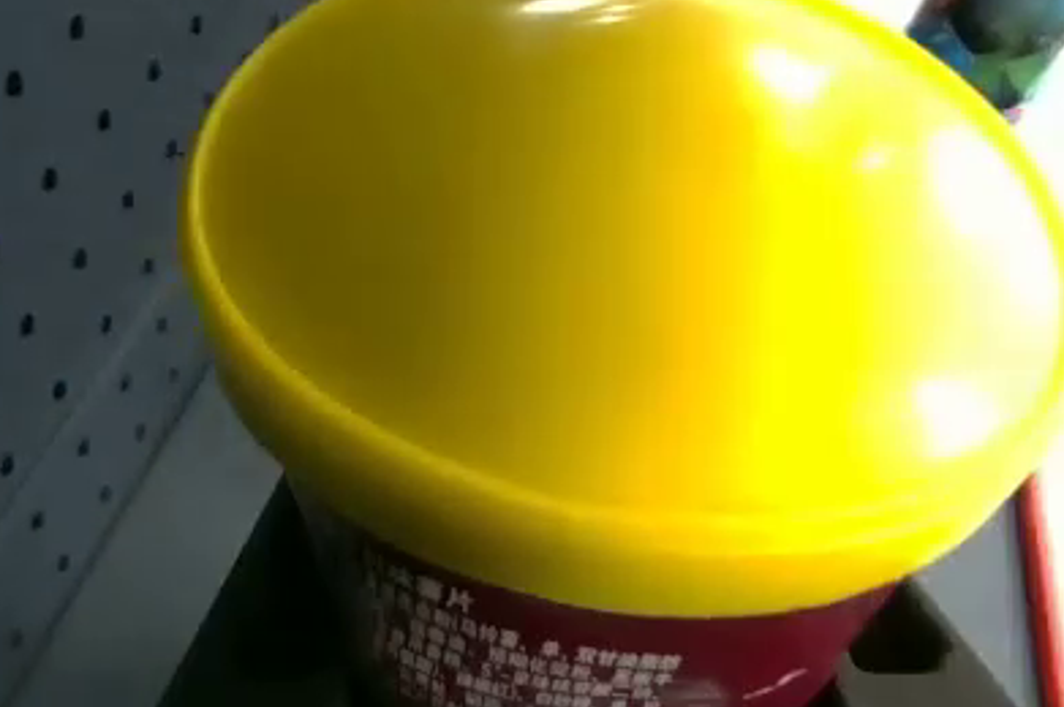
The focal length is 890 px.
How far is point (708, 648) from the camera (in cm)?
6.0
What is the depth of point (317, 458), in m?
0.05
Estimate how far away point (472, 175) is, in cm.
6.1
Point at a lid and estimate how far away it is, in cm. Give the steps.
Position in the image: (629, 243)
Opposite edges: (196, 156), (1056, 394)
Span in the image = sqrt((1056 - 196)^2 + (394 - 156)^2) = 892 px
Actual span ≈ 6.0 cm
Depth = focal length * actual span / span in the image = 890 * 6.0 / 892 = 6.0 cm
